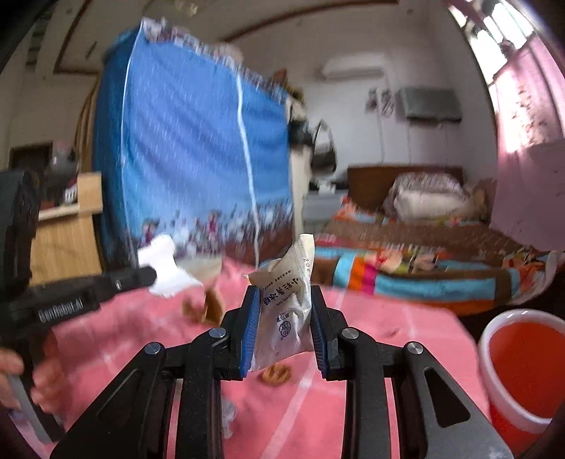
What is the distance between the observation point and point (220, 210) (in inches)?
42.70

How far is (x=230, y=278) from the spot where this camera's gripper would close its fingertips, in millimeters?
309

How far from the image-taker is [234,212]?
117.3cm

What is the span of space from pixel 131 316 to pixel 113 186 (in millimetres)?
664

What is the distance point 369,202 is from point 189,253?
6.429ft

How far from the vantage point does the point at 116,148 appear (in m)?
0.608

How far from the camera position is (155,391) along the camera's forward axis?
1.86 inches

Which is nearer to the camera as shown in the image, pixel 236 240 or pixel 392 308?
pixel 392 308

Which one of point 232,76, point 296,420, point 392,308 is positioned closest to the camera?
point 296,420

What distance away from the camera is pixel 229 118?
43.95 inches

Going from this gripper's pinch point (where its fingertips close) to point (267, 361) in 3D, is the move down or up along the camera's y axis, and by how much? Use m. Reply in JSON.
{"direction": "down", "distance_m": 0.029}

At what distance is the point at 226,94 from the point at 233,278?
46.03 inches

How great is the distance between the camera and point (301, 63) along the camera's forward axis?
7.631ft

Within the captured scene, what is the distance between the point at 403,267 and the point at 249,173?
1.024 meters

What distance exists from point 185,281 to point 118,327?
0.194m

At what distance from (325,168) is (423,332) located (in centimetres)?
252.1

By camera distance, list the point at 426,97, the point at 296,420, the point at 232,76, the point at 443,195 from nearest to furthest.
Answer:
the point at 296,420, the point at 232,76, the point at 443,195, the point at 426,97

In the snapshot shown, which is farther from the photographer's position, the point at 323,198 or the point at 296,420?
the point at 323,198

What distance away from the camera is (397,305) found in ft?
0.909

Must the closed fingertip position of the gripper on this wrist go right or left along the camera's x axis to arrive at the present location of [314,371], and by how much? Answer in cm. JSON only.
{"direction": "right", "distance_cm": 3.1}

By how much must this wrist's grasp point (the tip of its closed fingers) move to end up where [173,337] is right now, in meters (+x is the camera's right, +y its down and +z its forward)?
(-0.134, 0.090, 0.098)

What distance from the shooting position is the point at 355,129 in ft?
7.480

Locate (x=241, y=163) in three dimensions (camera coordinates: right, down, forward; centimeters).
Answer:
(-23.0, -42.6, 121.6)

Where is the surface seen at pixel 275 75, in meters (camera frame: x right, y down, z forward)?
(-0.070, -2.296, 2.503)

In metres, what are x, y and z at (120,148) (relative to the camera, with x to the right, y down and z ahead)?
(-0.601, -0.330, 0.609)

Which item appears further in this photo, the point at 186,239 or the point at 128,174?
the point at 186,239

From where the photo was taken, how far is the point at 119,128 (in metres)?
0.587
